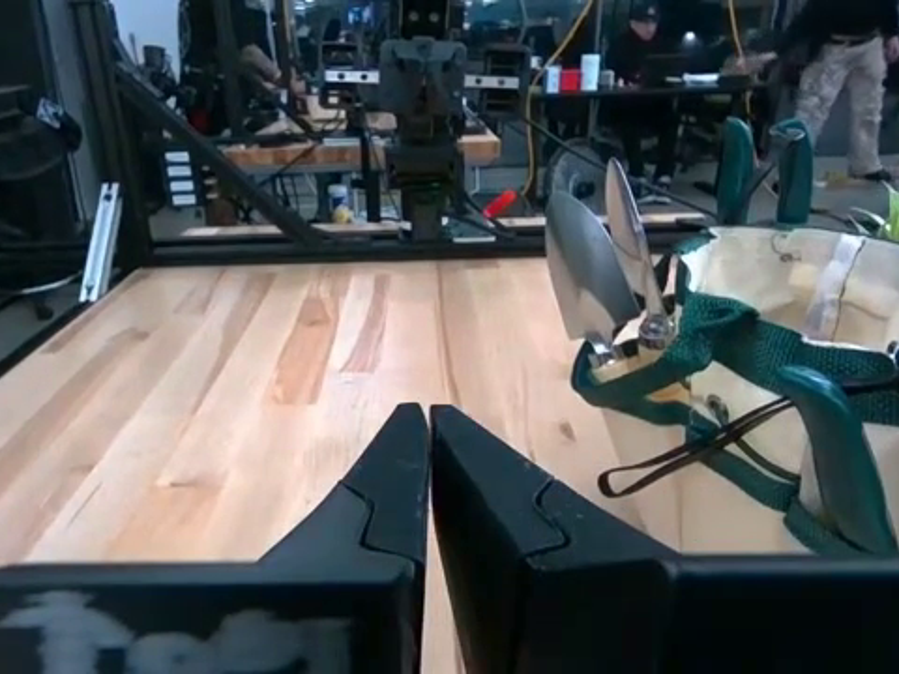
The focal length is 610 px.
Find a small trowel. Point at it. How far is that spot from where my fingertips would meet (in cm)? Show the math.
Where the fingertips would meet: pixel (437, 436), depth ≈ 10.9 cm
Small trowel: pixel (596, 300), depth ≈ 26.7 cm
Ahead = object depth - fingertip depth = 26.7 - 10.9 = 15.8 cm
Right of the fingertips ≈ 8.5 cm
Down from the fingertips ≈ -3.3 cm
Total distance = sqrt(ahead^2 + right^2 + down^2) = sqrt(15.8^2 + 8.5^2 + (-3.3)^2) = 18.2 cm
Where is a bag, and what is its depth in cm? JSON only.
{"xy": [804, 300], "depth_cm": 31.1}
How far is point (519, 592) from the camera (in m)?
0.065
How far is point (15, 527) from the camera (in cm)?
33.8
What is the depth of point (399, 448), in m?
0.087
